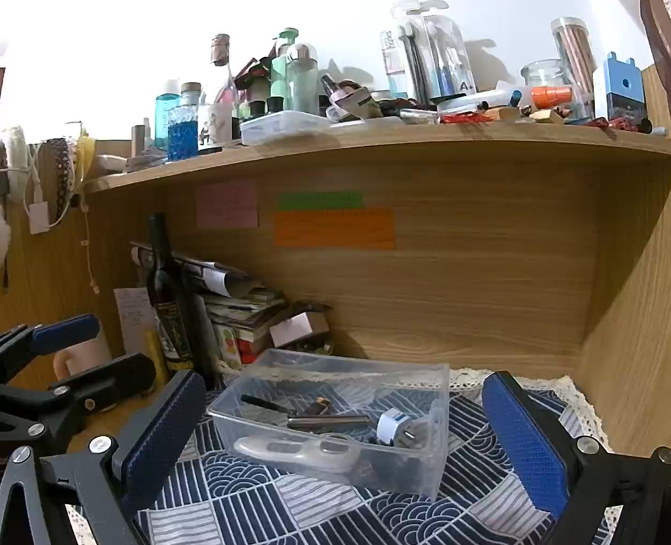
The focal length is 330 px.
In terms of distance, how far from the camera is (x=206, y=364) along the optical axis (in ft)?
1.642

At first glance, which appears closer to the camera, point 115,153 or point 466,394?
point 466,394

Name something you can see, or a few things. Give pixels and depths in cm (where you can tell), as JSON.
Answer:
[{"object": "white charger plug", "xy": [397, 427], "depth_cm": 33.7}, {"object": "clear plastic bin", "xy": [435, 463]}, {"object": "dark wine bottle", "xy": [172, 303], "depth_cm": 44.0}, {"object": "blue patterned cloth", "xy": [297, 543], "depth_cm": 22.7}]

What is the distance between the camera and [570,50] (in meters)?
0.267

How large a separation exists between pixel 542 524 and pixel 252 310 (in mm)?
468

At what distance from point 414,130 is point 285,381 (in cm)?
39.3

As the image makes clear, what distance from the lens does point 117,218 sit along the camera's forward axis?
1.636 ft

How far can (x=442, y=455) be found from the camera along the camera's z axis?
24.7cm

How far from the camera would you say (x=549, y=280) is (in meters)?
0.414

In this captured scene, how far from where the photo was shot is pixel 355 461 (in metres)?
0.282

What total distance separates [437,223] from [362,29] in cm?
33.5

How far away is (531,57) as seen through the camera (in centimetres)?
35.2

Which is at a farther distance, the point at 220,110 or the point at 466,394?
the point at 466,394

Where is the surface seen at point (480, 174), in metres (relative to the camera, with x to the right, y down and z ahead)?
(0.202, -0.139, 0.417)

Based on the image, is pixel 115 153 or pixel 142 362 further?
pixel 115 153

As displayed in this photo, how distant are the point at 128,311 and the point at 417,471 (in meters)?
0.519

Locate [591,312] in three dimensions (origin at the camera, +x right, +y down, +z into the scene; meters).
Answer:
(0.379, 0.057, 0.379)

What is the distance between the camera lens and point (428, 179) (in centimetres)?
44.7
